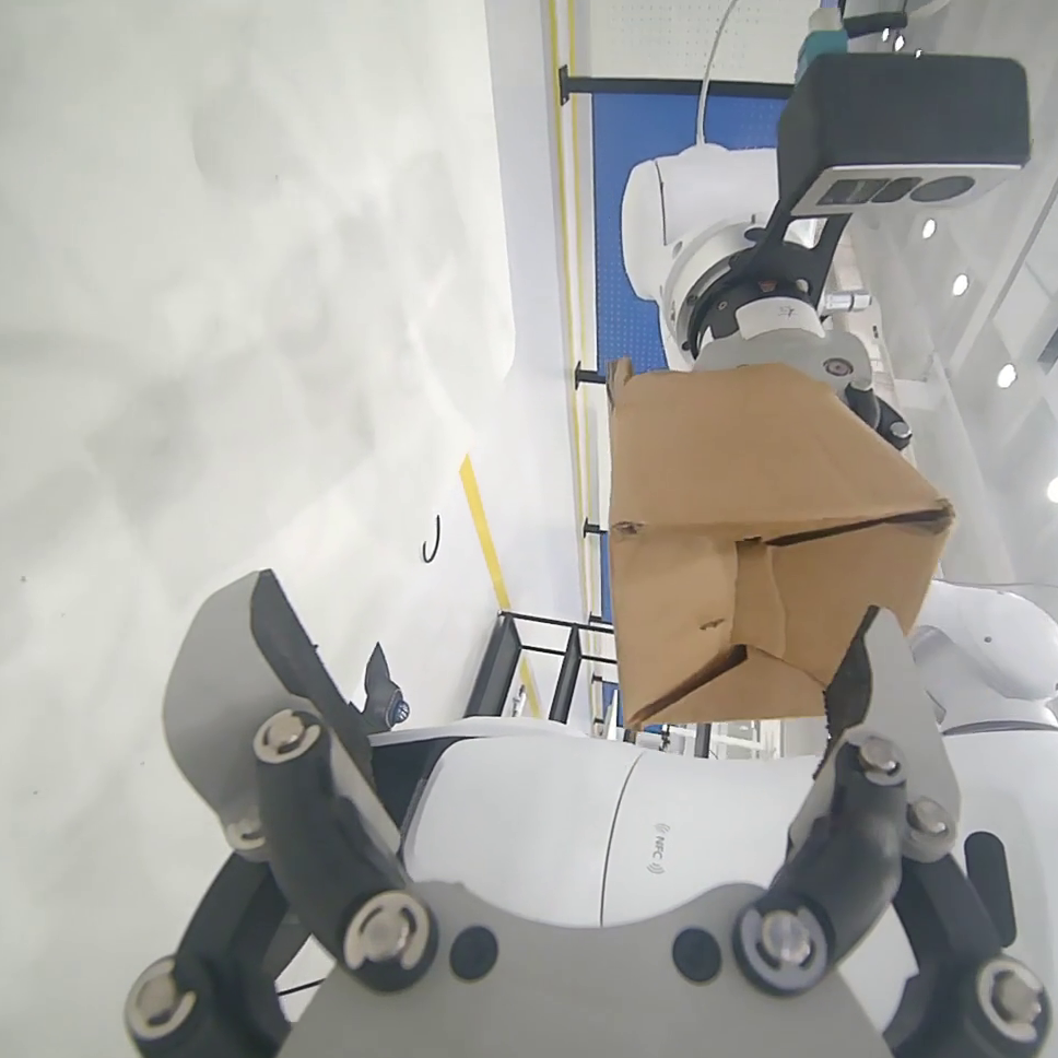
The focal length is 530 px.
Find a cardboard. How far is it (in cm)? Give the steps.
Location: (761, 517)
Edge pixels: (609, 544), (943, 544)
Apparent size = 943 - 609 = 334 px
True size ≈ 8.1 cm
Depth = focal length * true size / apparent size = 530 * 8.1 / 334 = 12.9 cm
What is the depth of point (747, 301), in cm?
23.1
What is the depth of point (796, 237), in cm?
22.9
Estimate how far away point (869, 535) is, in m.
0.131
